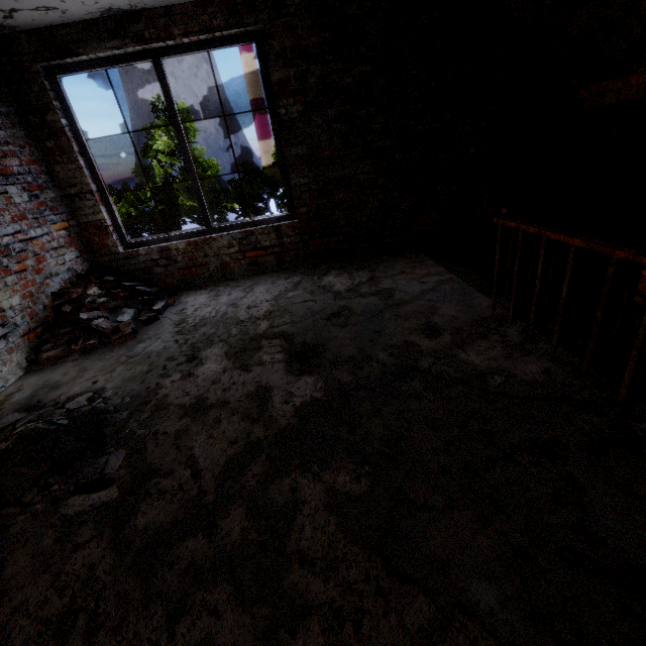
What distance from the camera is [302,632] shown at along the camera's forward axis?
3.72ft

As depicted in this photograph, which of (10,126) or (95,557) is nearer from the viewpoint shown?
(95,557)

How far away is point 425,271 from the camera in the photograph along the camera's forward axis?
4047mm

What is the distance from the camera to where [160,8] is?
358cm

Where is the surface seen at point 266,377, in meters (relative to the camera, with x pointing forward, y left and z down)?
(2.55, 0.44, 0.43)

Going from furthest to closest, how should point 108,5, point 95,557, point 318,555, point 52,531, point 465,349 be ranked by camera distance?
point 108,5
point 465,349
point 52,531
point 95,557
point 318,555

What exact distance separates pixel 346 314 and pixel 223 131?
86853mm

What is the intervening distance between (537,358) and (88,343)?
4.19 meters

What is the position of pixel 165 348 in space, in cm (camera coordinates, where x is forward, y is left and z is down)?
(328, 160, 26)

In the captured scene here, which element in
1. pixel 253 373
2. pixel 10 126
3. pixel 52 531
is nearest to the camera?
pixel 52 531

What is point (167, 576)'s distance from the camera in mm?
1363

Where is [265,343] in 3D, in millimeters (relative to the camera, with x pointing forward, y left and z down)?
(3033, 536, 194)

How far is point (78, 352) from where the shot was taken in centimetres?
345

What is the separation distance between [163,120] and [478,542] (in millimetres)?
23895

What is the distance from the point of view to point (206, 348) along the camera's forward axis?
3.13 m

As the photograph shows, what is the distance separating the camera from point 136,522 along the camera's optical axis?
161 cm

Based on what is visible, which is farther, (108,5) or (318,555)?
(108,5)

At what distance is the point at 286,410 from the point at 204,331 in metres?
1.75

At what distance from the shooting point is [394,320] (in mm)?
3037

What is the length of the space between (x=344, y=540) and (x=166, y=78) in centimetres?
510

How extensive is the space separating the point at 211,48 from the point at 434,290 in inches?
153

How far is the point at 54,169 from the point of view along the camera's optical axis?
416 cm

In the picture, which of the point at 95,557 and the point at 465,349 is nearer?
the point at 95,557
